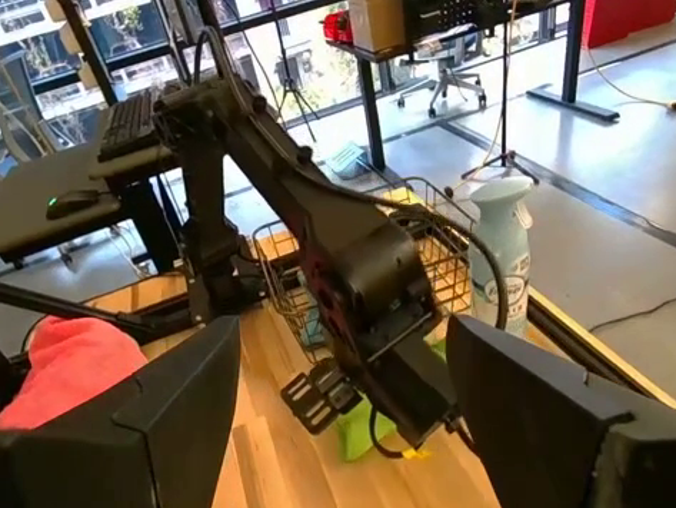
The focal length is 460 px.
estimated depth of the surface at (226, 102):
0.386 m.
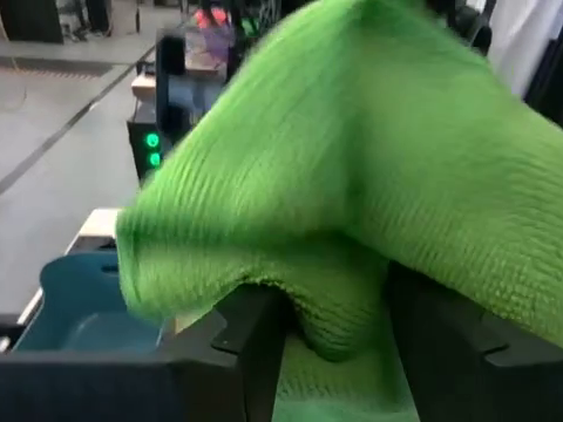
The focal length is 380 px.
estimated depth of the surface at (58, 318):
0.548 m.
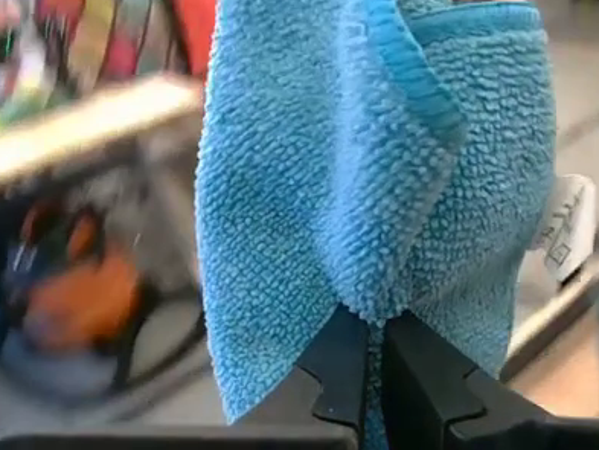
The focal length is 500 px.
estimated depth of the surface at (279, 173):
0.110 m.
